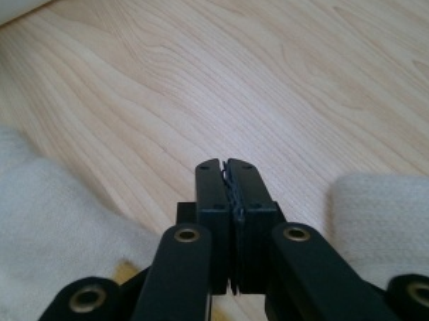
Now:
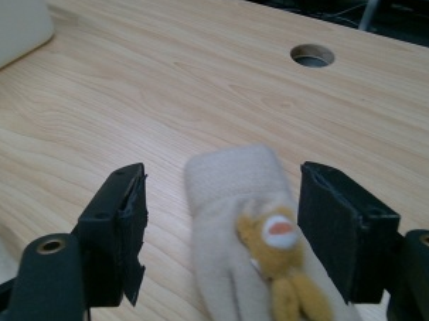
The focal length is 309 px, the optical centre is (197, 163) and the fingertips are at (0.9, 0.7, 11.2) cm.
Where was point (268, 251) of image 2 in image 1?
out of view
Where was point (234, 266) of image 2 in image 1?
out of view
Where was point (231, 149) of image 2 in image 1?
[418, 180]
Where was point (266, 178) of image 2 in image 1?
out of view
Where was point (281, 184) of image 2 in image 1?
out of view
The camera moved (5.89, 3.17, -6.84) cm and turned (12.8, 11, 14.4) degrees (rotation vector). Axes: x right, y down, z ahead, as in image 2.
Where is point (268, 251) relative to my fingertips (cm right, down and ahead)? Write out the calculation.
In image 1: out of view, so can't triangulate
Estimated depth: about 17.7 cm
Right of the camera = (x - centre x) * depth / focal length = (268 - 197) * 17.7 / 309 = 4.1 cm
Down from the camera = (y - centre y) * depth / focal length = (251 - 163) * 17.7 / 309 = 5.0 cm
Offset = (right, down, depth) - fingertips = (4.1, 5.0, 17.7) - (0.9, 0.7, 11.2) = (3.2, 4.3, 6.5) cm
Would the fingertips close on that exact spot? no
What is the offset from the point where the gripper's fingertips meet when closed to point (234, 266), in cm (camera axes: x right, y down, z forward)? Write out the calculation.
In image 1: out of view, so can't triangulate
Estimated depth: about 18.2 cm
Right of the camera = (x - centre x) * depth / focal length = (234 - 197) * 18.2 / 309 = 2.2 cm
Down from the camera = (y - centre y) * depth / focal length = (266 - 163) * 18.2 / 309 = 6.1 cm
Offset = (right, down, depth) - fingertips = (2.2, 6.1, 18.2) - (0.9, 0.7, 11.2) = (1.3, 5.4, 7.0) cm
Would the fingertips close on that exact spot? no
